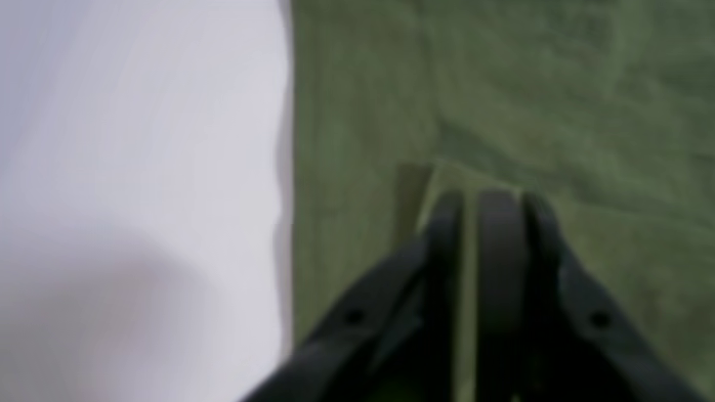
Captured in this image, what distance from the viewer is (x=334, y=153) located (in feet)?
0.776

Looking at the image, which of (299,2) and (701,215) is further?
(299,2)

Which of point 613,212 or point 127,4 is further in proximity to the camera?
point 127,4

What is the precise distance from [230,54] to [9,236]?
0.116 m

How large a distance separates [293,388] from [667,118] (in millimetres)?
198

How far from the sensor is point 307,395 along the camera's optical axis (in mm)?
69

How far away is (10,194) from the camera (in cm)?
26.6

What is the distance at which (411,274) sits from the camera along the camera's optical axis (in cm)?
9.5

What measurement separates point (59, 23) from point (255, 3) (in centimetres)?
9.2

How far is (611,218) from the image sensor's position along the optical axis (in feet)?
0.646

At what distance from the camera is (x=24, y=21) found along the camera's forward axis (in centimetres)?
30.6

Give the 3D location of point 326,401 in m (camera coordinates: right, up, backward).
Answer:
(-0.004, -0.025, -0.069)

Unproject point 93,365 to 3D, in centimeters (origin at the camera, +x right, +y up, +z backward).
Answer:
(-9.4, -6.1, -22.2)

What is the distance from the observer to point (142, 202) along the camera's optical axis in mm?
247

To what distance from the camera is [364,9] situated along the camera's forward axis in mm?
262

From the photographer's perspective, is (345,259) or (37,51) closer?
(345,259)

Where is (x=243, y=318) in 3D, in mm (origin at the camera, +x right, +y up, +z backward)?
(-41, -44, -215)

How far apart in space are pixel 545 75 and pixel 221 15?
14.8 centimetres

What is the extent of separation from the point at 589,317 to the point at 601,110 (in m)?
0.161

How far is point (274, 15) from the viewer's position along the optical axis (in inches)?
10.84

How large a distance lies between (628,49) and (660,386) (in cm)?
19.8
